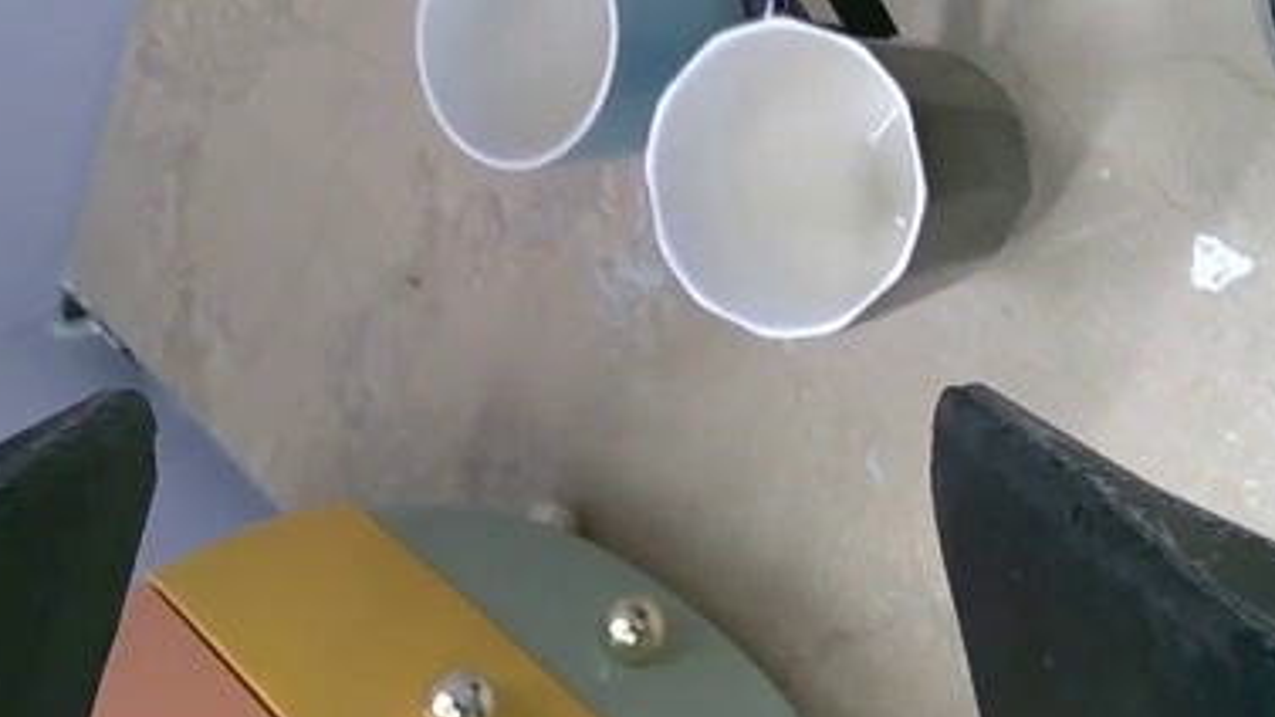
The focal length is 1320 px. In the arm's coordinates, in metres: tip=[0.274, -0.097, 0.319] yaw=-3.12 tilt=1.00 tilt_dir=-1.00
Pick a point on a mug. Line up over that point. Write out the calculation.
Mug: at (840, 170)
Where the gripper would land: (1231, 256)
Offset right in the image ~ -0.108 m
Offset up in the image ~ 0.024 m
Image right, in the arm's axes = (cos(yaw), sin(yaw)) = (cos(-3.12), sin(-3.12)) = (-1.000, -0.022)
Image up, in the arm's axes = (-sin(yaw), cos(yaw)) = (0.022, -1.000)
Move = offset right * image right + offset up * image up = -0.108 * (-1.000, -0.022) + 0.024 * (0.022, -1.000) = (0.109, -0.022) m
New position = tip + move = (0.274, -0.097) + (0.109, -0.022) = (0.383, -0.119) m
Length of the move = sqrt(0.109**2 + (-0.022)**2) = 0.111 m
Lined up before the move (within 0.02 m)? 0.111 >= 0.02, so no
